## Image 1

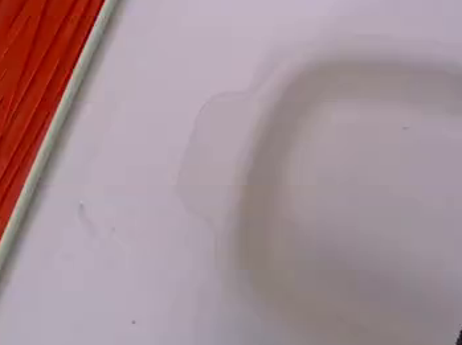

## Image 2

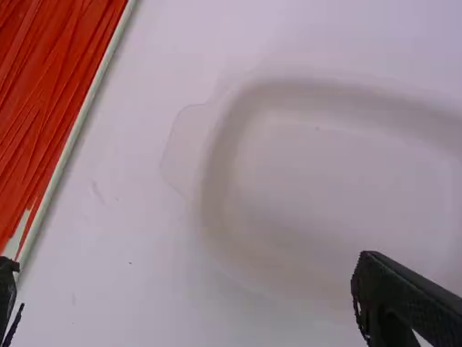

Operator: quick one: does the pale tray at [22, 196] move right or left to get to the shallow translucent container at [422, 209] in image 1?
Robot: Right.
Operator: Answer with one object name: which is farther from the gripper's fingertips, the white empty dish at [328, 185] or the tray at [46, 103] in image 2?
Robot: The tray.
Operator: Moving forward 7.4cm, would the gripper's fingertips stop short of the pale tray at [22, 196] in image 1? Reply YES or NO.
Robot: YES.
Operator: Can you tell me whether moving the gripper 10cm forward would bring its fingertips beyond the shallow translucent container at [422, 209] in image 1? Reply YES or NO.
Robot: NO.
